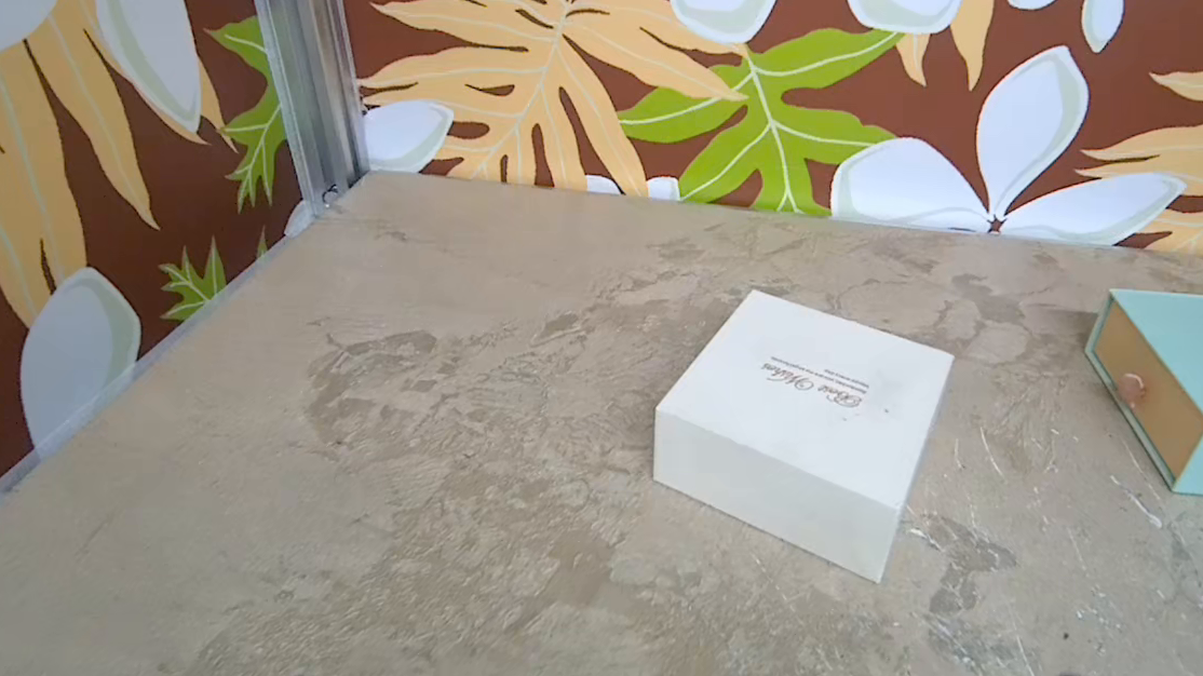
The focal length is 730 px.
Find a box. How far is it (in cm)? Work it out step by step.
Position in the image: (793, 422)
Edge pixels: (672, 388), (916, 469)
Apparent size = sqrt((916 - 672)**2 + (469 - 388)**2) = 257 px
Physical size ~ 9.1 cm
Depth = focal length * physical size / apparent size = 730 * 9.1 / 257 = 25.8 cm
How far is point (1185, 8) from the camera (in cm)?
43.0
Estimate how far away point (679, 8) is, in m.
0.463
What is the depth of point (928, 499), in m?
0.288
